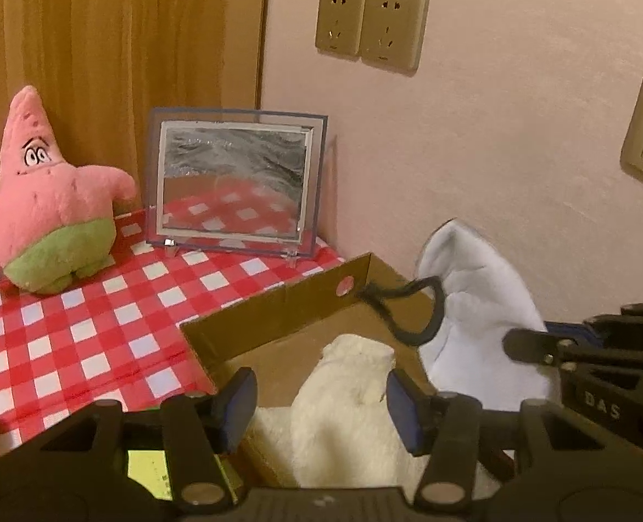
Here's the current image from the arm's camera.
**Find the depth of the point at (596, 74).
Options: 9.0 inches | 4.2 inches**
9.0 inches

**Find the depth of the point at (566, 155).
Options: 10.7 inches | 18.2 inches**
10.7 inches

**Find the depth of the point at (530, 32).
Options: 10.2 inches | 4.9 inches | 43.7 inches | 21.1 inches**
10.2 inches

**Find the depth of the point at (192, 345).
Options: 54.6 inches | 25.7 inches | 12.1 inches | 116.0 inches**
12.1 inches

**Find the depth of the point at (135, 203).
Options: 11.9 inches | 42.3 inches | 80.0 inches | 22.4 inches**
22.4 inches

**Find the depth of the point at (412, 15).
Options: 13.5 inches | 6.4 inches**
13.5 inches

